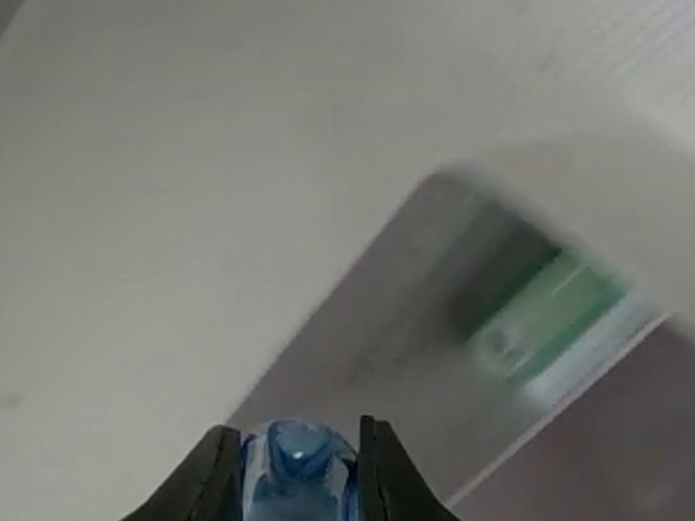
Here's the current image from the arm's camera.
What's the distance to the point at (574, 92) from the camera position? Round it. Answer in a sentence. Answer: Measured from the camera, the point at (574, 92) is 0.28m away.
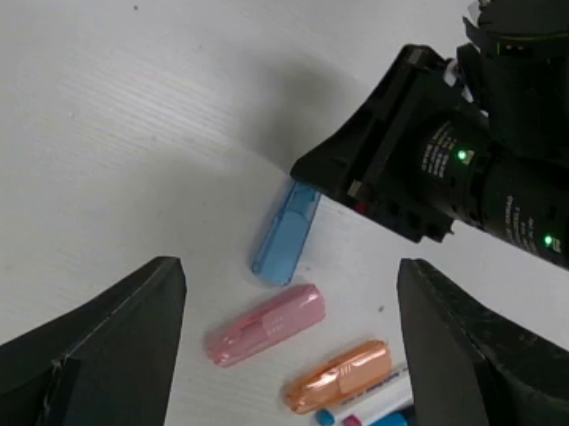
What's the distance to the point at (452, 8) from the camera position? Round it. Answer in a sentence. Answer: Measured from the camera, the point at (452, 8) is 0.52m away.
